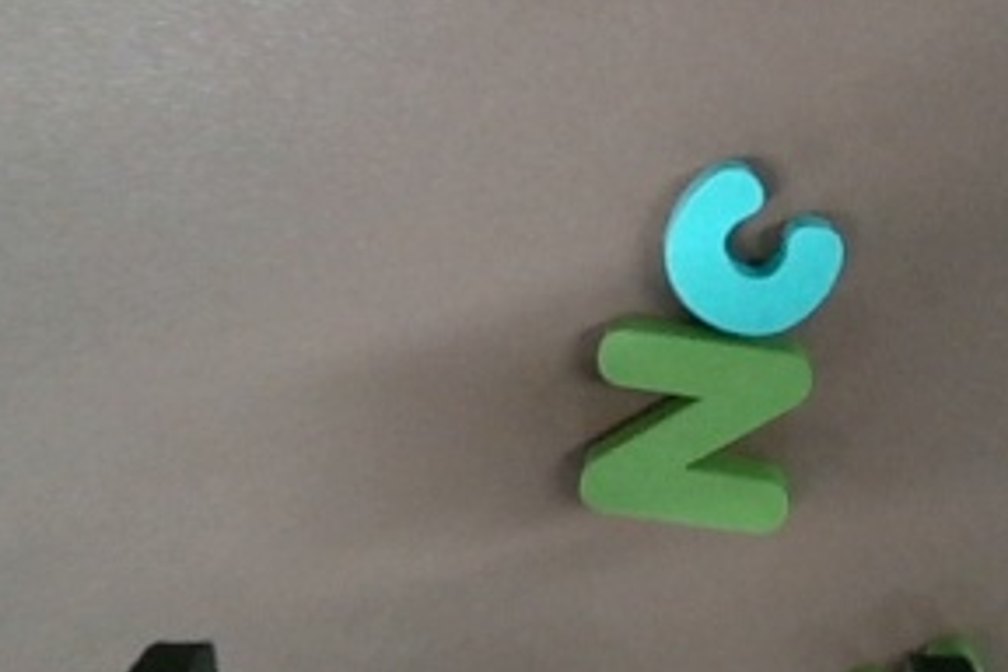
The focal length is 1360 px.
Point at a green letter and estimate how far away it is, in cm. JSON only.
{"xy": [659, 467], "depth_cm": 20.5}
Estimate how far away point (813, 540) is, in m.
0.216
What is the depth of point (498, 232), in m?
0.204
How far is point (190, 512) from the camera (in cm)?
21.4
